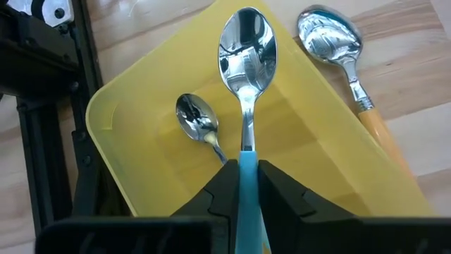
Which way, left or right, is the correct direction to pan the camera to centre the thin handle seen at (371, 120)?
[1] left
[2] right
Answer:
2
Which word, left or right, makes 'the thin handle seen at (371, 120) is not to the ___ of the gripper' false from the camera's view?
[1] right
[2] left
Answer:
1
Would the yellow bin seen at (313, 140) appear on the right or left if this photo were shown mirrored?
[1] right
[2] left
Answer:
2
